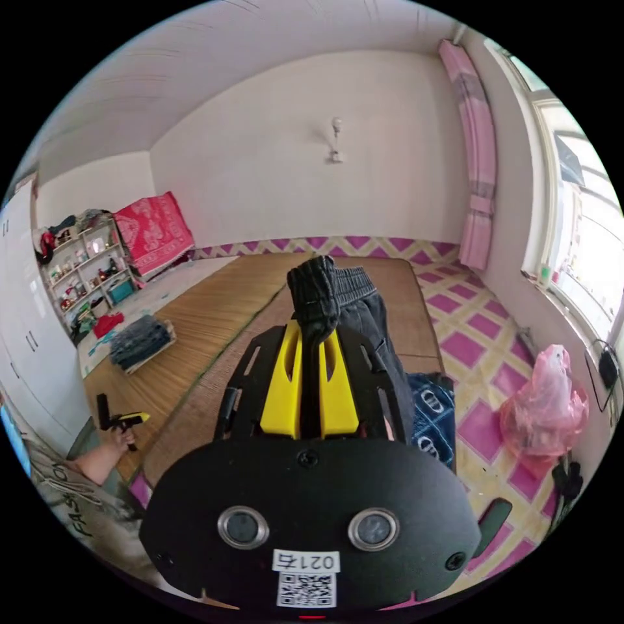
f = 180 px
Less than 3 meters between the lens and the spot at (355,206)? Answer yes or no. yes
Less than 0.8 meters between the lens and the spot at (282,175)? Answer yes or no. no
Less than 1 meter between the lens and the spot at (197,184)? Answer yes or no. no
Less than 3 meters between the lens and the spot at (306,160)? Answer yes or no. yes
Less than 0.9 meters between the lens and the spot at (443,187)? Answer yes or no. no
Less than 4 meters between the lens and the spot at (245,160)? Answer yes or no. yes
